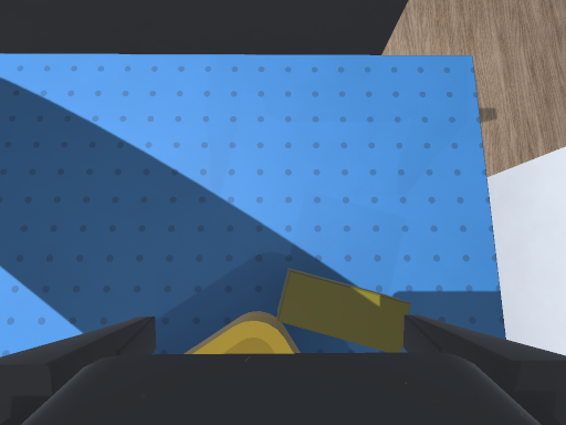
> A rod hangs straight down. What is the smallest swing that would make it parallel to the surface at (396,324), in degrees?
90 degrees.
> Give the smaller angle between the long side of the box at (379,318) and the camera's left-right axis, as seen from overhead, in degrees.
15 degrees.
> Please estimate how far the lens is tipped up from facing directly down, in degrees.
9 degrees.
